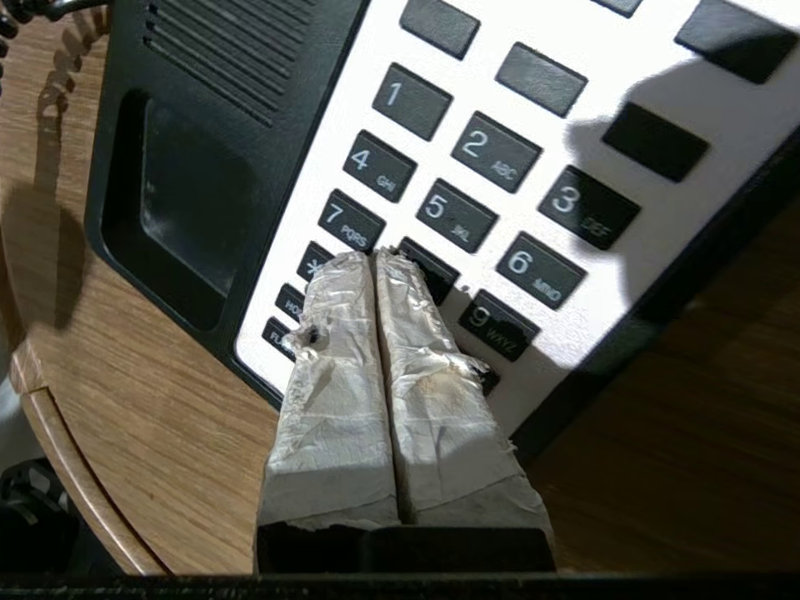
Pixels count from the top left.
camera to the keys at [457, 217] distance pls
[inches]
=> 4.4 inches
